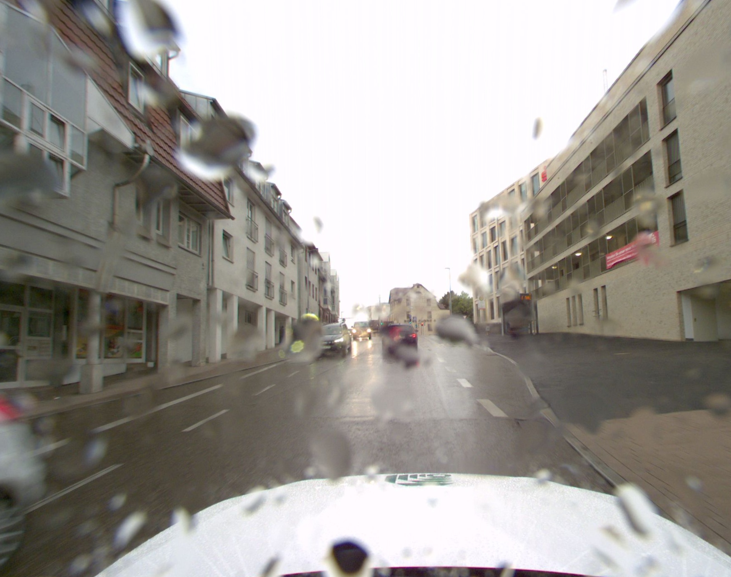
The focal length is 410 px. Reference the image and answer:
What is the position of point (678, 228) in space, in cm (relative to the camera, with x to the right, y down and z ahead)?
(1471, -278, 1772)

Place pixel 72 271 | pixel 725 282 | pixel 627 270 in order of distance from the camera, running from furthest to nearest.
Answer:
pixel 627 270 → pixel 725 282 → pixel 72 271

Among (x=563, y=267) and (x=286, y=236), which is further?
(x=563, y=267)

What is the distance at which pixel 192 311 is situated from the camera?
1713 cm

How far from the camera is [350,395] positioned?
27.6ft

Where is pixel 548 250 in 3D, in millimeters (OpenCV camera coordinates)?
(15604, -3136, 33203)

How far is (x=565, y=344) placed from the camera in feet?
65.8

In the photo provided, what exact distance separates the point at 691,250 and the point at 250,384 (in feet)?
61.6

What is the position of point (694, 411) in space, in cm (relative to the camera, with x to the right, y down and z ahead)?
(487, 178, 537)

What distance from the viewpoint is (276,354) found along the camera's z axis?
72.3ft

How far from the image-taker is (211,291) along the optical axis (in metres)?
18.4

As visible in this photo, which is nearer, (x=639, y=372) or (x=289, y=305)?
(x=639, y=372)

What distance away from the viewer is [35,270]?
10.1 m

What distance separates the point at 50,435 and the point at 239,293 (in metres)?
18.6

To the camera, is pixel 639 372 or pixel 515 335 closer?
pixel 639 372

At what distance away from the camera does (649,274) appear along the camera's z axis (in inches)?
768

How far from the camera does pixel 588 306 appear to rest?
85.7ft

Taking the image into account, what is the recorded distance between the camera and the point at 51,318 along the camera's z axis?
42.6 feet

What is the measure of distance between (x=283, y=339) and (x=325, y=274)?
14.9 metres

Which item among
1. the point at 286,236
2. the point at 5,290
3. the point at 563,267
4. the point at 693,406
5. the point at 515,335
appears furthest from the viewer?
the point at 563,267

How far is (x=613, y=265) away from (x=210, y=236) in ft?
72.0

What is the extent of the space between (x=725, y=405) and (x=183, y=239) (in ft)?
59.7

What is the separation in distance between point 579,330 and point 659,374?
20.6 m
